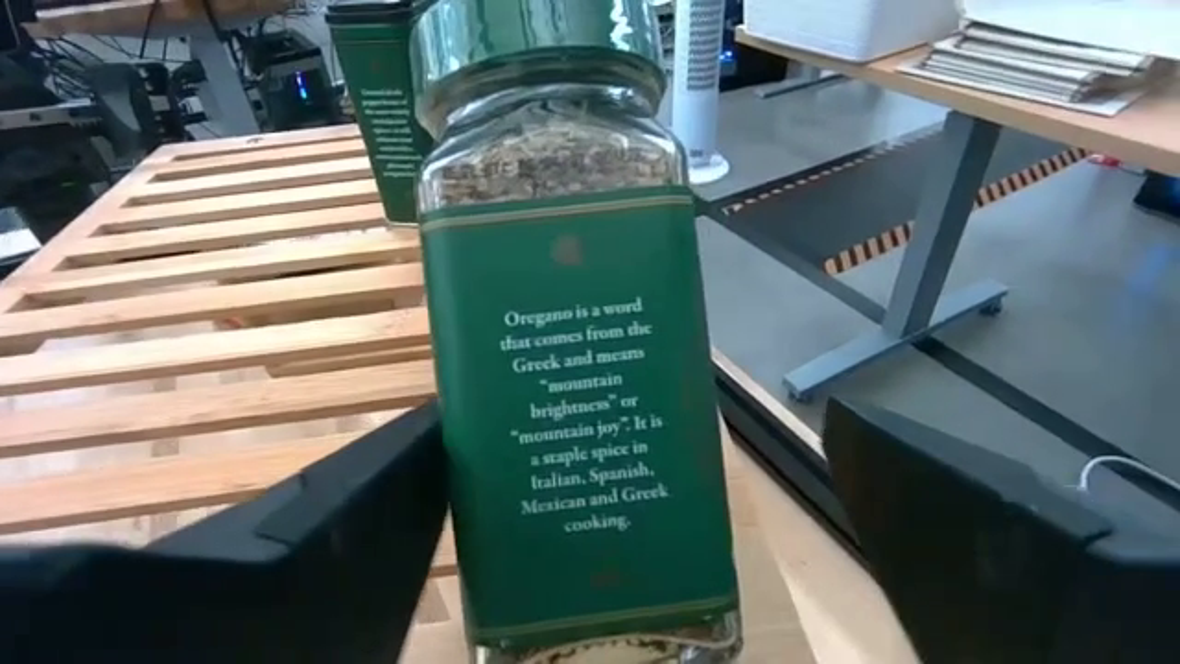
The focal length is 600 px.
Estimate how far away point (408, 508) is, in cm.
8.4
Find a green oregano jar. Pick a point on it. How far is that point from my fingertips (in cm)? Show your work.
Where the fingertips would meet: at (644, 434), depth ≈ 10.9 cm
Green oregano jar: at (561, 332), depth ≈ 8.6 cm
Forward = object depth - fingertip depth = 8.6 - 10.9 = -2.3 cm
Right of the fingertips ≈ -1.4 cm
Down from the fingertips ≈ -1.8 cm
Total distance = √(forward² + right² + down²) = √((-2.3)² + (-1.4)² + (-1.8)²) = 3.2 cm
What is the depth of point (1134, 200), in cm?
214.6
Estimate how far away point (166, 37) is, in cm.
165.3
